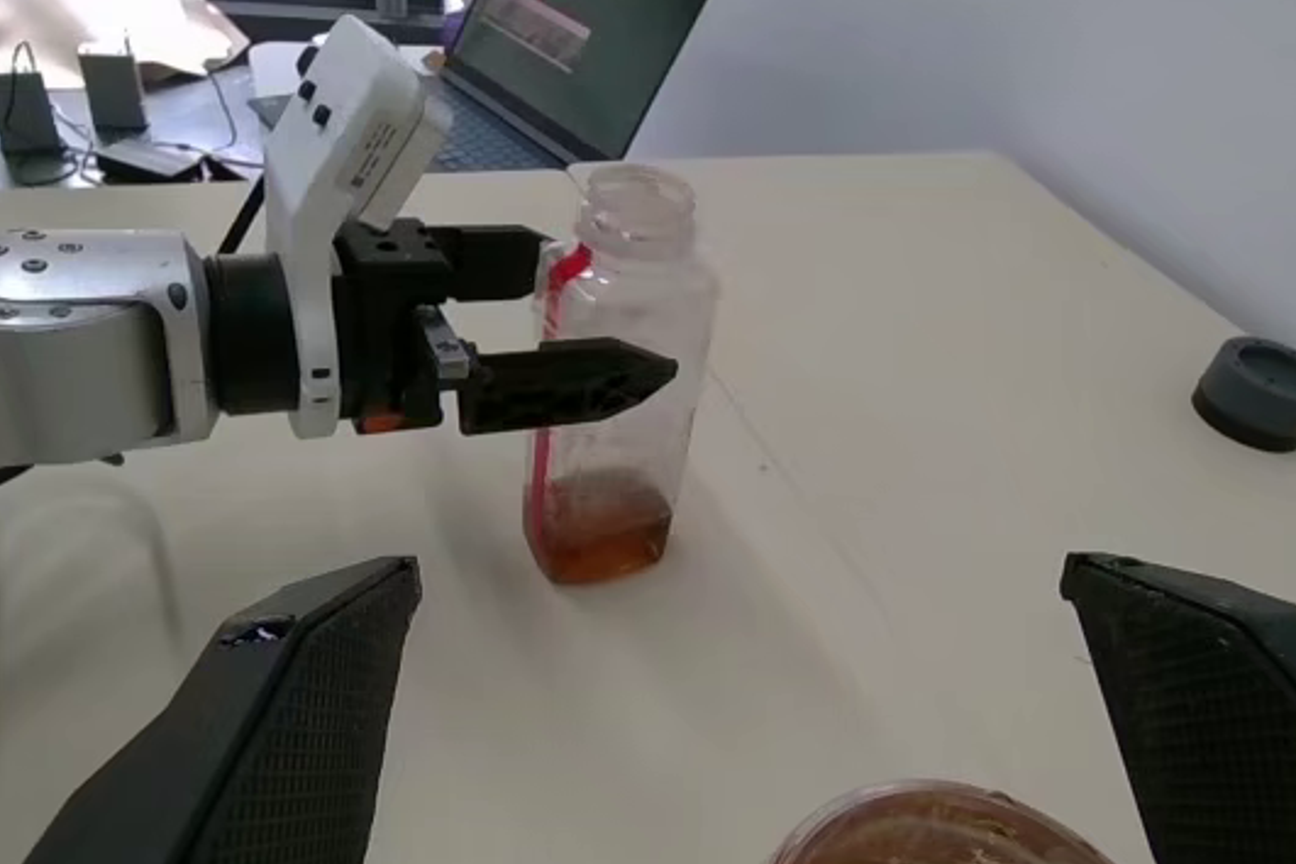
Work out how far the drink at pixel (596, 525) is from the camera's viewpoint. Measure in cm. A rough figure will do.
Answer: 36 centimetres
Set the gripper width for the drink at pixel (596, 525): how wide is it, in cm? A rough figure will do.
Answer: 6 centimetres
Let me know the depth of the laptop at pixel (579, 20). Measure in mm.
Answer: 963 millimetres
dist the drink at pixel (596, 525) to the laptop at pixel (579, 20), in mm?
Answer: 776 millimetres
